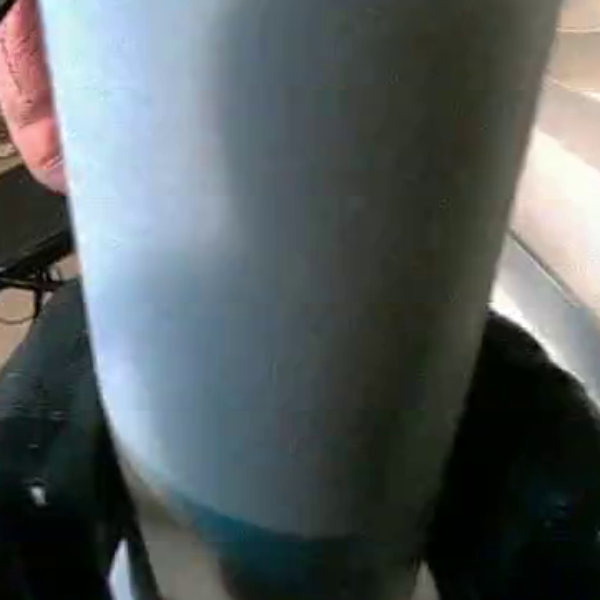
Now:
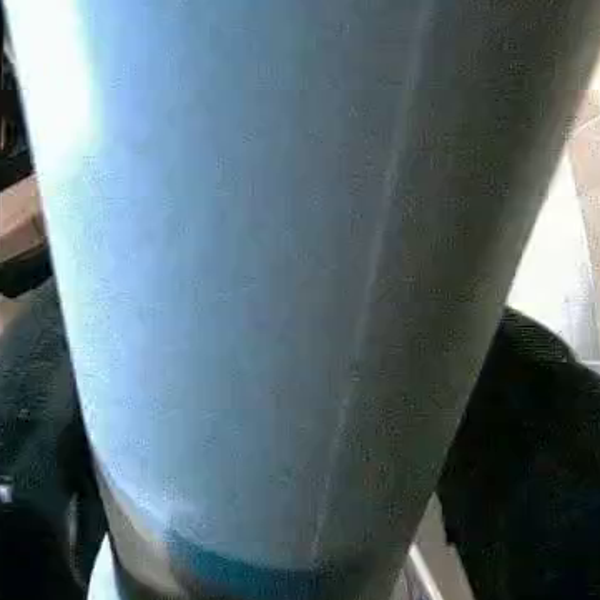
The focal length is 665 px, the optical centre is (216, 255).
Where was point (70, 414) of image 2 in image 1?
on the gripper
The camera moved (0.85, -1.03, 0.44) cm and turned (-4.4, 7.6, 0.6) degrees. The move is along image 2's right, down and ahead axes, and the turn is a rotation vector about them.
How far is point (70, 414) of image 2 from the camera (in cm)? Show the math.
In image 1: it moves with the camera, so can't triangulate
Depth by eye ≈ 7.3 cm
